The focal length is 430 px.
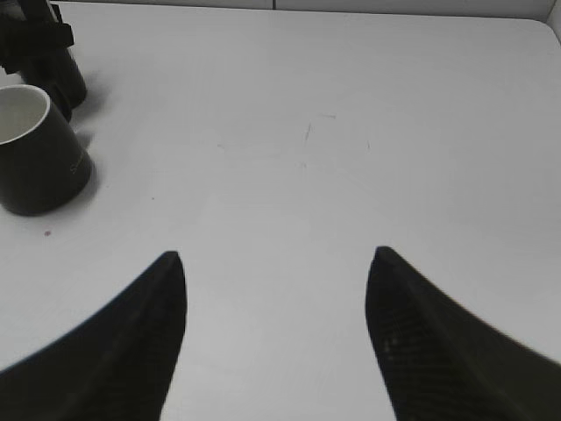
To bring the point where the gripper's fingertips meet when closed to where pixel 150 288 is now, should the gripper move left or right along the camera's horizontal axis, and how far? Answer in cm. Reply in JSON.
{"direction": "left", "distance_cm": 2.8}

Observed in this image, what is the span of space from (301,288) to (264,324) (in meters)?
0.04

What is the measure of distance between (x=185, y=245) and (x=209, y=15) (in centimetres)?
39.6

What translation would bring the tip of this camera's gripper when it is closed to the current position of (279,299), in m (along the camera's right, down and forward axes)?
(-0.001, 0.060, 0.229)

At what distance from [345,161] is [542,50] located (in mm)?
328

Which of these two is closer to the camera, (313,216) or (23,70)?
(313,216)

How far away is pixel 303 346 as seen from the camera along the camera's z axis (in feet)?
1.07

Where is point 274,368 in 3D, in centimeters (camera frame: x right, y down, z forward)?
(-0.6, 12.8, 31.7)

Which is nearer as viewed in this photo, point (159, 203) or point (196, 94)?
point (159, 203)

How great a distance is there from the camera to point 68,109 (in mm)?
486

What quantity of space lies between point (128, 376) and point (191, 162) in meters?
0.38

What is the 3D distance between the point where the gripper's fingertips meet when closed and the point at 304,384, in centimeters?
21.8

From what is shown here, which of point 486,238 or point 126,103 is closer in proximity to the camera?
point 486,238

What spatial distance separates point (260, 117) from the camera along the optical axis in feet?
1.61

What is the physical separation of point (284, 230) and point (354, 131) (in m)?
0.15

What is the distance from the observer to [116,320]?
8.3cm

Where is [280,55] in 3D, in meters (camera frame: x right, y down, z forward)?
(-0.003, -0.182, 0.566)

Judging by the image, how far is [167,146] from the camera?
465 millimetres

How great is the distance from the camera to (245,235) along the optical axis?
1.280ft

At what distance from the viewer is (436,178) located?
0.43 metres

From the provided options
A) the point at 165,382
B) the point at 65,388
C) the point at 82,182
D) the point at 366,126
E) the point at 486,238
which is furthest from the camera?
the point at 366,126

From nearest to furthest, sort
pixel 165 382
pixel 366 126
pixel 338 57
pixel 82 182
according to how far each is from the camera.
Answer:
pixel 165 382 → pixel 82 182 → pixel 366 126 → pixel 338 57

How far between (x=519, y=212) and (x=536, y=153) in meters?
0.09

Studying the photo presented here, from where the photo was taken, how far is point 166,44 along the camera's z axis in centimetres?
58.9

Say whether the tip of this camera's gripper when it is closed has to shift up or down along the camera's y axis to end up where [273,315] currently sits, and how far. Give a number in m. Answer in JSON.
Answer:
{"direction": "down", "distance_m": 0.071}

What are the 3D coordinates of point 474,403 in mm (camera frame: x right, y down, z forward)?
(28, 30, 63)

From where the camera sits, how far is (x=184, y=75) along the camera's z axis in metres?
0.54
